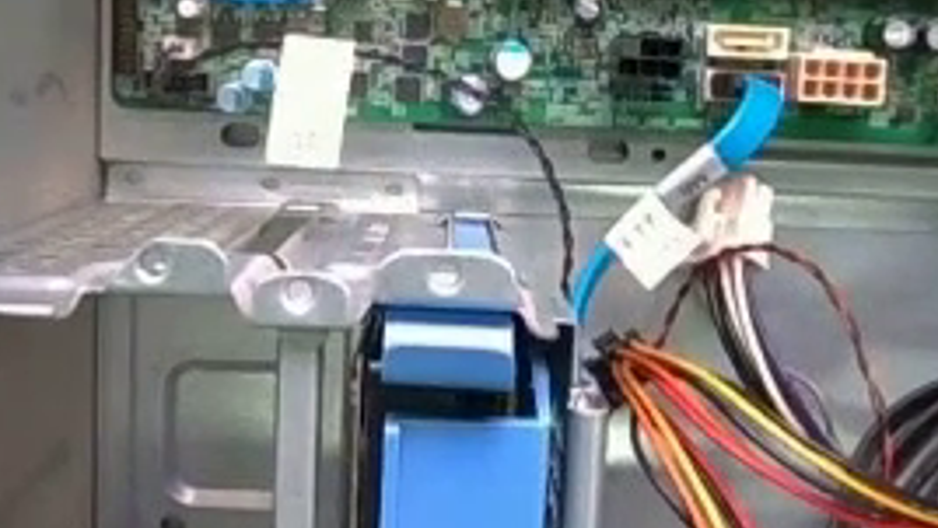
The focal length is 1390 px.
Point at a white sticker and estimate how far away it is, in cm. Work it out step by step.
Pixel: (313, 61)
Edges: (300, 167), (321, 39)
Apparent size = √((321 - 300)² + (167 - 39)²) = 130 px
Real size ≈ 2.4 cm
Depth = focal length × real size / apparent size = 1390 × 2.4 / 130 = 25.7 cm
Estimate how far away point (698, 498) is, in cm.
26.6
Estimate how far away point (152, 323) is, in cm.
32.8
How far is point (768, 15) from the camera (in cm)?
29.9
